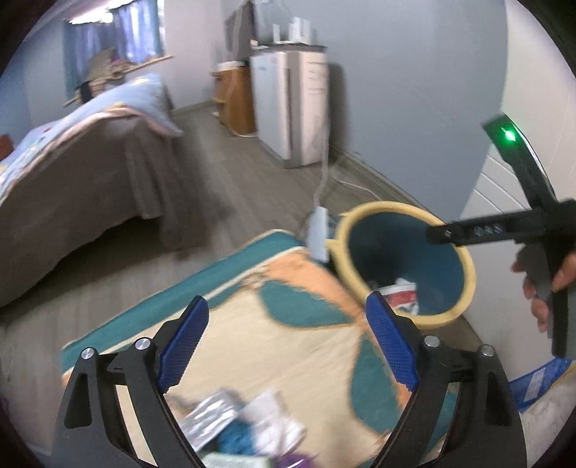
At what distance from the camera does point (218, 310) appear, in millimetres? 290 mm
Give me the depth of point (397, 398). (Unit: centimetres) 18.7 cm
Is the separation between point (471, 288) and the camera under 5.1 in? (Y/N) N
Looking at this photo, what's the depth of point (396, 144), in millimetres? 705 mm
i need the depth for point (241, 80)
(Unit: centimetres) 115.0 cm
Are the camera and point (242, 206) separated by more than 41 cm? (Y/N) Y
